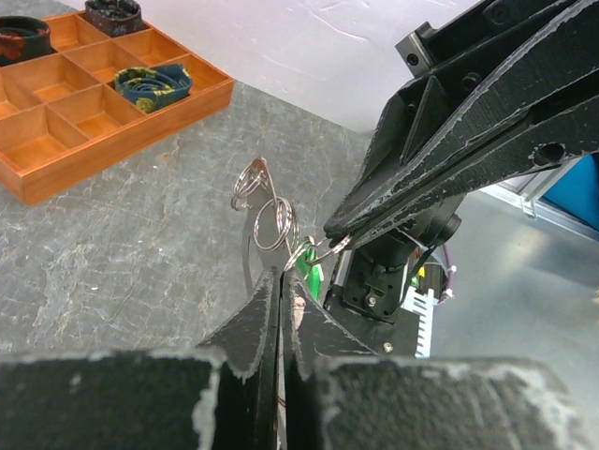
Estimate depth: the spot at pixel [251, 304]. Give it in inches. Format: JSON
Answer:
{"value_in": 4.2}
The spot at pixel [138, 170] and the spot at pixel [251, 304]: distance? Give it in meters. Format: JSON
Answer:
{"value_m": 0.457}
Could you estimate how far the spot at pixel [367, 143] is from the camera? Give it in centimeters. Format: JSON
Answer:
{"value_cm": 71.1}
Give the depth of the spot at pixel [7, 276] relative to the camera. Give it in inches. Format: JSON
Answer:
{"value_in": 14.8}
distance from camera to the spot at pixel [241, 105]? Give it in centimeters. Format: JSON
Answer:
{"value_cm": 67.4}
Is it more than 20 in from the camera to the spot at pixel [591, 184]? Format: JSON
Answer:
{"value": true}
